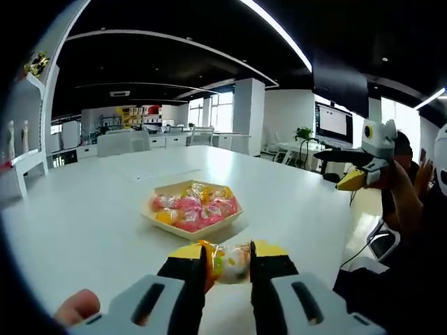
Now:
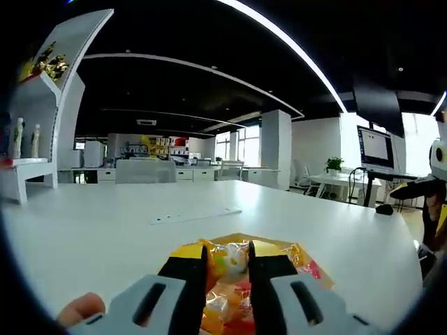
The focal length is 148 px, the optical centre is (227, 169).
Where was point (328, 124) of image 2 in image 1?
[301, 95]
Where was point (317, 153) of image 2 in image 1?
[287, 122]
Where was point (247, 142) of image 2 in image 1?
[220, 108]
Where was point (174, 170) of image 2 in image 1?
[147, 139]
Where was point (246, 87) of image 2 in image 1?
[220, 56]
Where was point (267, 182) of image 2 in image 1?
[237, 147]
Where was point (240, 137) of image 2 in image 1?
[213, 103]
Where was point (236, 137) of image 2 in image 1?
[209, 103]
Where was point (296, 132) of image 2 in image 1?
[269, 101]
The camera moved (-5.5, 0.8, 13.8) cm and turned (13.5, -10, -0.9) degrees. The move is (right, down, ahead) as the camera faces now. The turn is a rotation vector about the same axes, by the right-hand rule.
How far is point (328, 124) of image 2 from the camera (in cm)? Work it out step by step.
Same point in image 1: (301, 95)
Lens distortion: too large to triangulate
Depth by eye ≈ 372.2 cm
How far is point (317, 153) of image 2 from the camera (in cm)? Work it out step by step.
Same point in image 1: (287, 122)
Lens distortion: too large to triangulate
Depth by eye ≈ 405.0 cm
